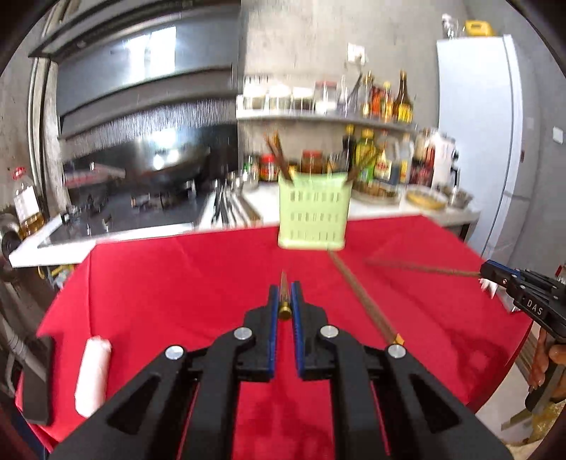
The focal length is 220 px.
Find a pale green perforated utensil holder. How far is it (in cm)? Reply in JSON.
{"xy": [313, 205], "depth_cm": 40.3}
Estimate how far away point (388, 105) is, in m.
0.735
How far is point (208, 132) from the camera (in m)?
0.767
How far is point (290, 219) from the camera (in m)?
0.423
